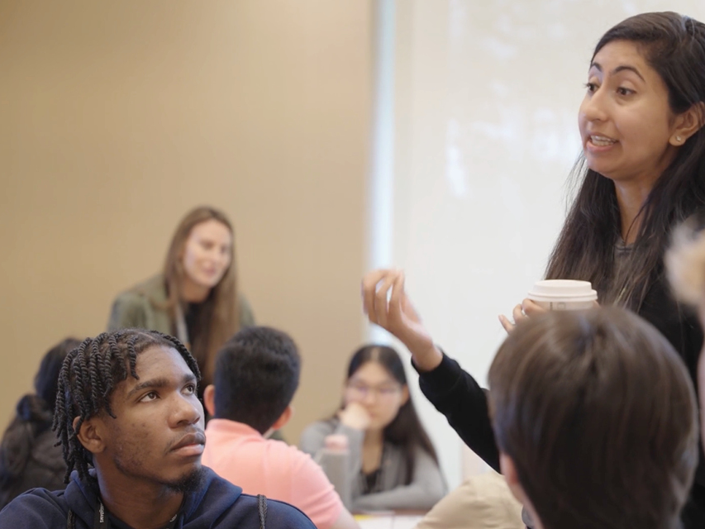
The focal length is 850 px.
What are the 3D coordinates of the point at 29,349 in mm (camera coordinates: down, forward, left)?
(483, 4909, 1842)

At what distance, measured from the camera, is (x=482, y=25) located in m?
4.53

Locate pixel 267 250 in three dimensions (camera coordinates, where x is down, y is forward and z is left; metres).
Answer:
(-0.08, 4.84, 0.48)

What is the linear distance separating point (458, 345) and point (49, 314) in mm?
2331

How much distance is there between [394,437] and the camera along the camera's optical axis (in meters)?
3.61

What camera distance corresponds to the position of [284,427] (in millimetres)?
4805

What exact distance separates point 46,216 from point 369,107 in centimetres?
195

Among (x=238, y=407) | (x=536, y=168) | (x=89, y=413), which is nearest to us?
(x=89, y=413)

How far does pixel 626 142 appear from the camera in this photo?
153 centimetres

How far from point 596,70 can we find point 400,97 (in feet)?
10.3

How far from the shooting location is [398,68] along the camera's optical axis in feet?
15.4

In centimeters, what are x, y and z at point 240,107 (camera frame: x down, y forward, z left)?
(-90, 486, 63)

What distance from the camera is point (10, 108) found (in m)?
4.93

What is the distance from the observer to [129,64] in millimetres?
4889

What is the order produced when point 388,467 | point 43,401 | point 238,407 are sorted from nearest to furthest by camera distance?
1. point 238,407
2. point 43,401
3. point 388,467

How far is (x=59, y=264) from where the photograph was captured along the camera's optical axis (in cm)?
492

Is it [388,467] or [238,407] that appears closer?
[238,407]

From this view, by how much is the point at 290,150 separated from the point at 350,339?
1118 mm

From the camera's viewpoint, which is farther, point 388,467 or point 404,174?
point 404,174

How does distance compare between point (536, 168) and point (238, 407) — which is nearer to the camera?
point (238, 407)

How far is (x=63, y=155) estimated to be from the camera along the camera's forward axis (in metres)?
4.91

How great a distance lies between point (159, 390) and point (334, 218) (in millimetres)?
3158

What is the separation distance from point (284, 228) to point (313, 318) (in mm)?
536
